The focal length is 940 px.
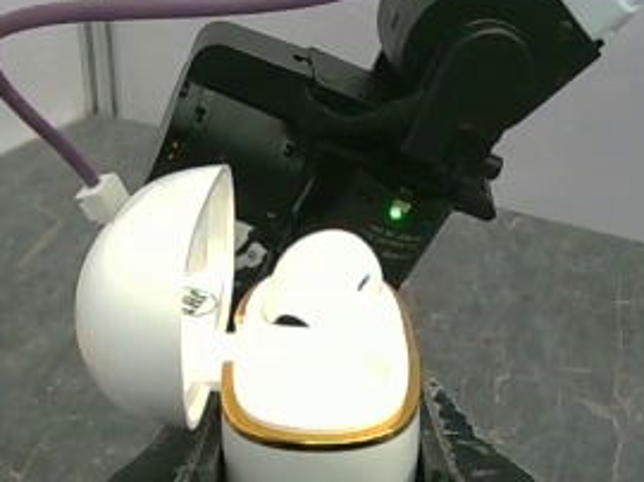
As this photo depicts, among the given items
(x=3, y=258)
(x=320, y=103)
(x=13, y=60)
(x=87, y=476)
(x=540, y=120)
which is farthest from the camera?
(x=13, y=60)

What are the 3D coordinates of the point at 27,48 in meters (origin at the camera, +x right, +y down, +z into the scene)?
(-0.292, -0.190, 0.939)

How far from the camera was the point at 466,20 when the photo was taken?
0.323 m

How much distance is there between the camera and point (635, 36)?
75.4 centimetres

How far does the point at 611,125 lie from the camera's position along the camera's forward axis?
0.789 m

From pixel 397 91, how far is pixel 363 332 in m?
0.247

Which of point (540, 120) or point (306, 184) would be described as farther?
point (540, 120)

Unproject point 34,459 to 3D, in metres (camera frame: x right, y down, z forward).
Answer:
(-0.159, 0.121, 0.516)

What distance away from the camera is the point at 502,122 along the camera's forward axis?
33.6cm

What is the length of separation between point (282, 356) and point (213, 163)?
0.249 metres

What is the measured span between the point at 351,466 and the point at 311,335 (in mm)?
21

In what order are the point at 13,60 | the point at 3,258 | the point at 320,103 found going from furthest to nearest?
1. the point at 13,60
2. the point at 3,258
3. the point at 320,103

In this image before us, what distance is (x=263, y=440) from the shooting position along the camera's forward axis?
3.81 inches

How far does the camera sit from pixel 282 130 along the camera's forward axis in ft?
1.142

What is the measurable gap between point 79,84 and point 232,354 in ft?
3.149

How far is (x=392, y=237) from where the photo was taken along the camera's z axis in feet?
1.210

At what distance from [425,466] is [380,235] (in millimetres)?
262

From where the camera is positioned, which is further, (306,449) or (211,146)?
(211,146)

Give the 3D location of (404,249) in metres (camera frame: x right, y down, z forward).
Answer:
(0.033, 0.004, 0.374)

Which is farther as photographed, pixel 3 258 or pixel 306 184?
pixel 3 258

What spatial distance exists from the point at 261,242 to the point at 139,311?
0.904ft

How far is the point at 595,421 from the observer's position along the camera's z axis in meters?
0.560

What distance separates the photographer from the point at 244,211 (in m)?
0.360
